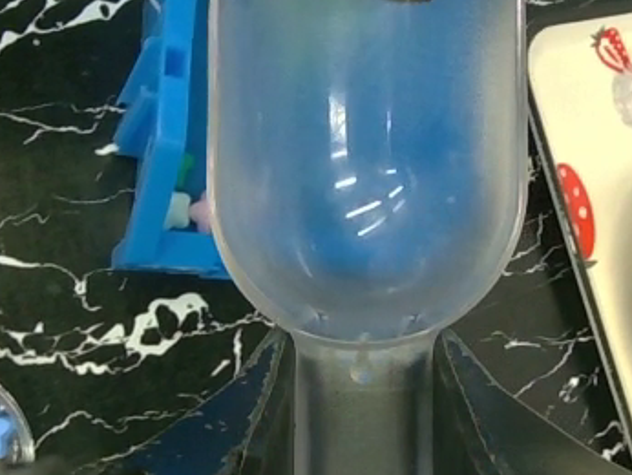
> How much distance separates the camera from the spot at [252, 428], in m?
About 0.093m
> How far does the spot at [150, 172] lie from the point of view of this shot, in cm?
About 26.7cm
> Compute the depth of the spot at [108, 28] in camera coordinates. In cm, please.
About 37.0cm
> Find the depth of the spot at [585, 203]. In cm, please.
About 47.9cm
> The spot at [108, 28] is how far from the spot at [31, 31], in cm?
About 3.6cm
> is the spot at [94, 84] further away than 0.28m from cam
Yes
